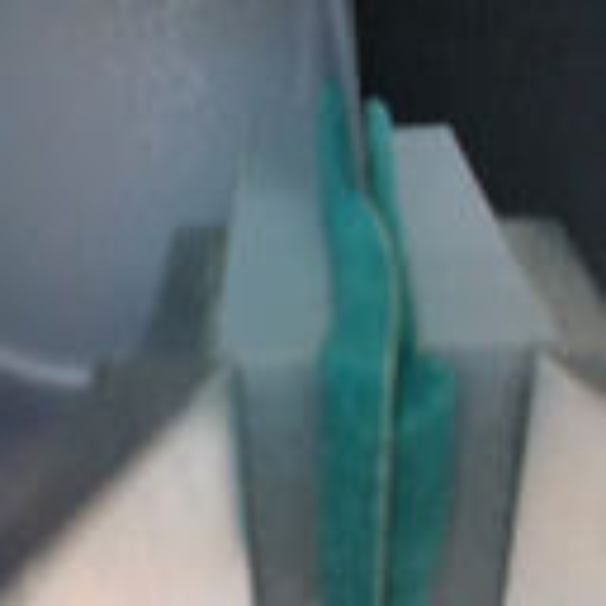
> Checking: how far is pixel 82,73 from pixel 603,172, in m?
0.097 m.
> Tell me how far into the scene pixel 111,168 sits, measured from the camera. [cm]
10.9 cm.
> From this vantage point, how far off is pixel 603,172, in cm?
10.9 cm.
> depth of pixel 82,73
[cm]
10.6 cm.
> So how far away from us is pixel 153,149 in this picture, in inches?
4.3 in.
